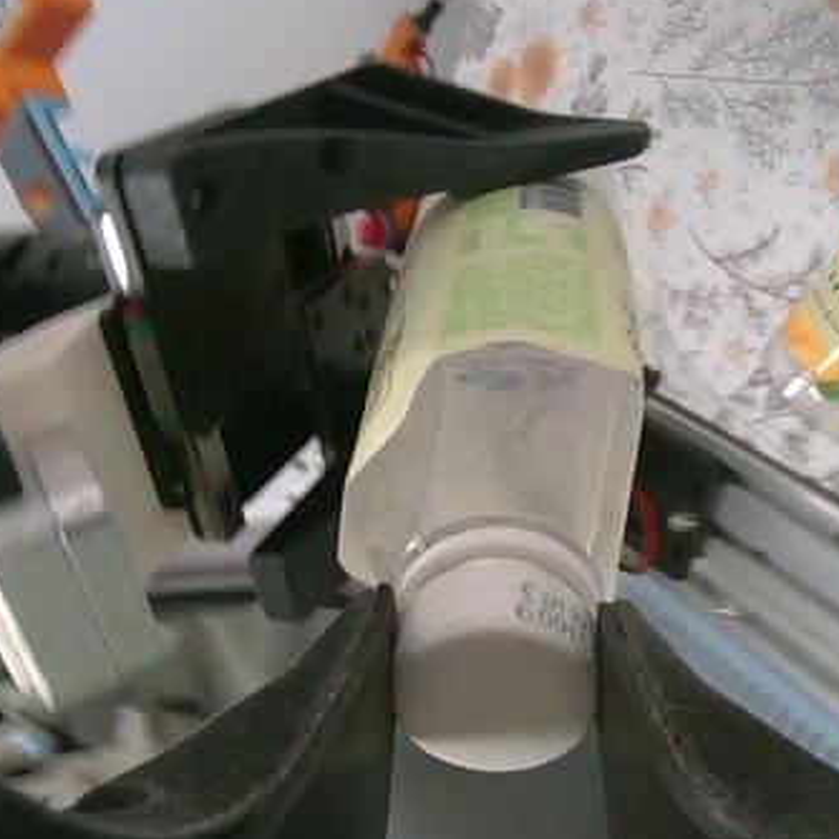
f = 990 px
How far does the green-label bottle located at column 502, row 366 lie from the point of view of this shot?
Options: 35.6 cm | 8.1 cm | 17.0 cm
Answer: 17.0 cm
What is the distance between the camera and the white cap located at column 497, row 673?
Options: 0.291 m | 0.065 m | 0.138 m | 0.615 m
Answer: 0.138 m
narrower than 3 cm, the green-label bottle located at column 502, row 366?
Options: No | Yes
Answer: No
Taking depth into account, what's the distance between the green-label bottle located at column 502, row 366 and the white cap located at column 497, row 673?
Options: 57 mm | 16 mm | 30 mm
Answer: 57 mm
